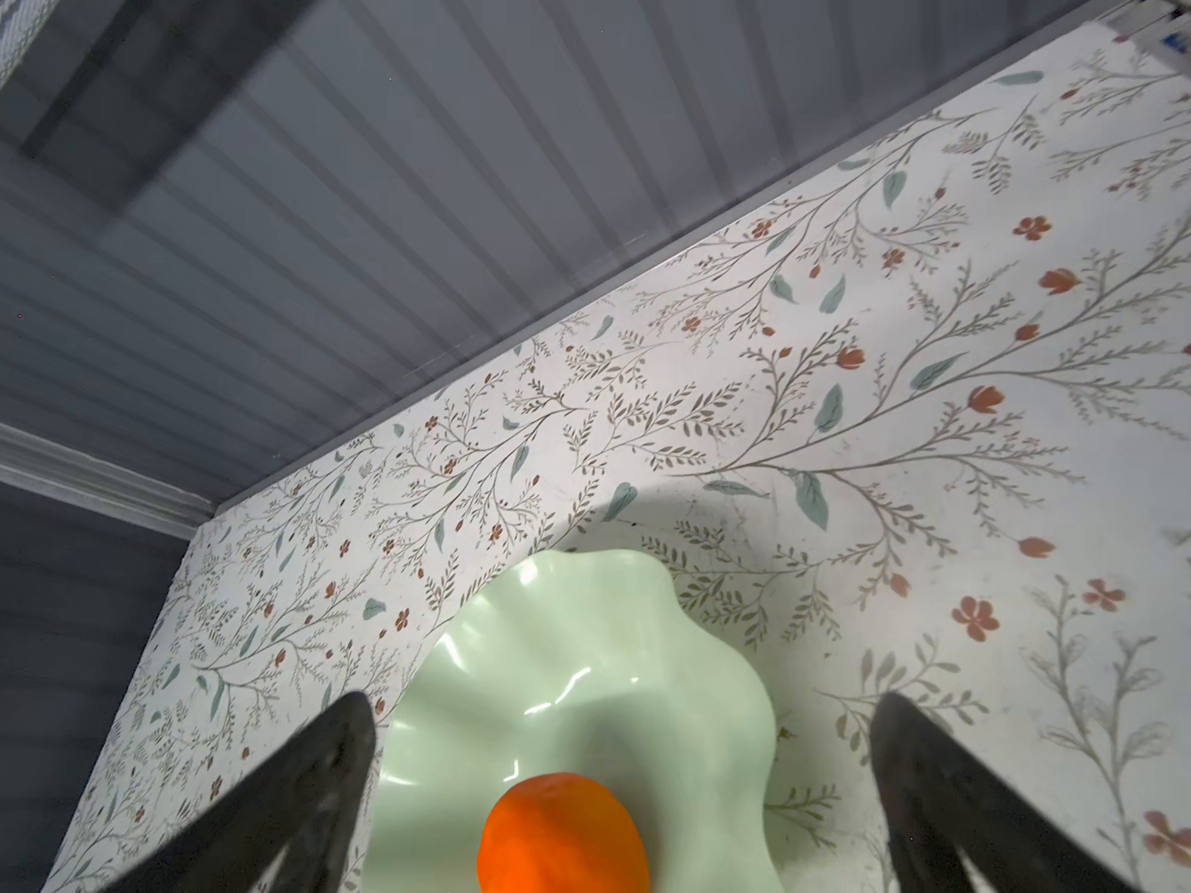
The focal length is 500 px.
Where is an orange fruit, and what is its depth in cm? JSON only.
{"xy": [562, 842], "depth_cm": 20.9}
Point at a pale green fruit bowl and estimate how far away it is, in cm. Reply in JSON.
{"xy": [572, 674], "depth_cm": 30.0}
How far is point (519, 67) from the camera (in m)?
0.37
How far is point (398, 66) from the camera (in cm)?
36.2
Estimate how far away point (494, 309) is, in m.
0.54
